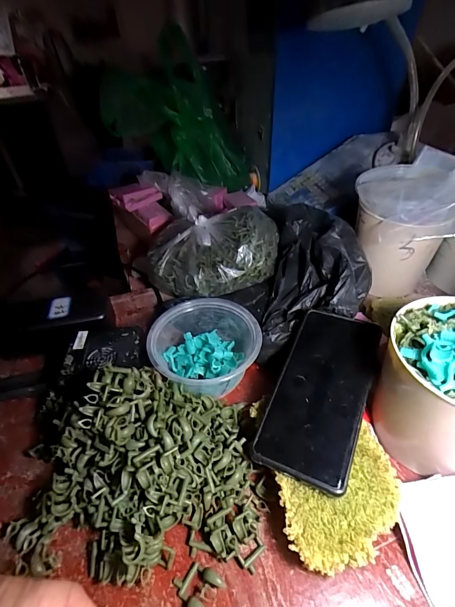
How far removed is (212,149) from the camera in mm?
657

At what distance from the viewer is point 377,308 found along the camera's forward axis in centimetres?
39.2

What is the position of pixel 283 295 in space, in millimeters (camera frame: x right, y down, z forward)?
(70, -10, 404)

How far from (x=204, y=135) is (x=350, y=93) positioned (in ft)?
0.902

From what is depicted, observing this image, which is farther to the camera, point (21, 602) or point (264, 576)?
point (264, 576)

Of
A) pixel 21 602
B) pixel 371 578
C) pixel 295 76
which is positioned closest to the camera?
pixel 21 602

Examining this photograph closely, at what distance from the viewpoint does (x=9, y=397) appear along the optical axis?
0.359 meters

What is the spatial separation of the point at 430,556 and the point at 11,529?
1.051 feet

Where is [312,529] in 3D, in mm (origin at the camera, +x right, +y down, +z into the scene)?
(61, 163, 237)

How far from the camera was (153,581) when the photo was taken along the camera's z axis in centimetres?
24.2

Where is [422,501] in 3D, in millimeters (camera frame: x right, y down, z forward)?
(153, 156, 257)

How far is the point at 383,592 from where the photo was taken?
23.5 centimetres

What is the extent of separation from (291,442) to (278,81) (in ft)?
1.941

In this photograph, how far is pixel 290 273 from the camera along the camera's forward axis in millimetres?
415

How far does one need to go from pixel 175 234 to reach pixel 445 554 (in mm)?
442

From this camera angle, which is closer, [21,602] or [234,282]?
[21,602]

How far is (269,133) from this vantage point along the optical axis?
2.032 feet

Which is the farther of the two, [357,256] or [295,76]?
[295,76]

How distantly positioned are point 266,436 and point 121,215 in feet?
2.019

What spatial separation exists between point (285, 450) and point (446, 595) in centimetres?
14.0

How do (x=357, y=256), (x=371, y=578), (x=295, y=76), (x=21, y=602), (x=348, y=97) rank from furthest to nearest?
(x=348, y=97) > (x=295, y=76) > (x=357, y=256) > (x=371, y=578) > (x=21, y=602)

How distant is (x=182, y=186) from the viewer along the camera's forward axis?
59.1 cm

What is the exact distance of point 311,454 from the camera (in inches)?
10.15
